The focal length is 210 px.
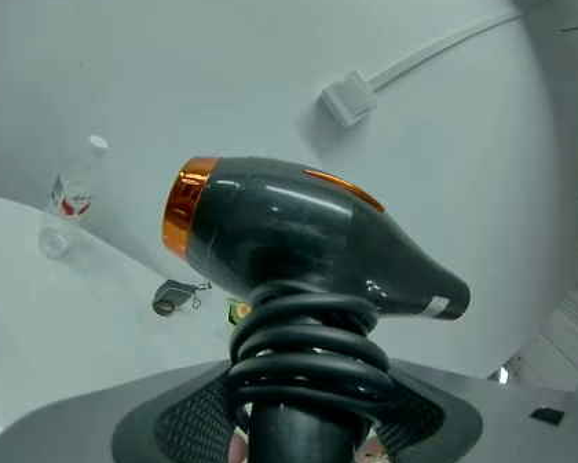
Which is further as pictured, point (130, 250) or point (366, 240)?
point (130, 250)

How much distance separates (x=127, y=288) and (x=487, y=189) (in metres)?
0.97

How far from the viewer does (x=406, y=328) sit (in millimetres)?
623

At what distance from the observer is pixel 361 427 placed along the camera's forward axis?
6.7cm

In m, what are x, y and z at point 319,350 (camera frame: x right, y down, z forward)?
(0.012, 0.049, 0.076)

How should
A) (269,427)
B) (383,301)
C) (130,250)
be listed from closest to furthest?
1. (269,427)
2. (383,301)
3. (130,250)

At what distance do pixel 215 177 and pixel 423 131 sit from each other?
0.51 metres

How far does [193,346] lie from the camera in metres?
0.39

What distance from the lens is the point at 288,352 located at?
0.250ft

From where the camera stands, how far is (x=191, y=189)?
0.10 meters

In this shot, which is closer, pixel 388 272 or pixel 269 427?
pixel 269 427

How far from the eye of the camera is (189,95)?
37.2cm

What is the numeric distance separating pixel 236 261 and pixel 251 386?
5.9 cm

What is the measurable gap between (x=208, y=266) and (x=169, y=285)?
0.35m

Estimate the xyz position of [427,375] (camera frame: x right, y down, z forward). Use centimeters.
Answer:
(5.8, 6.0, 6.4)

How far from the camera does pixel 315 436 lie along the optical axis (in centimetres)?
6.0

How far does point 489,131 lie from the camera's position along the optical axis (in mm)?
413

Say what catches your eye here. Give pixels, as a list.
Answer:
- coiled cord (311, 353)
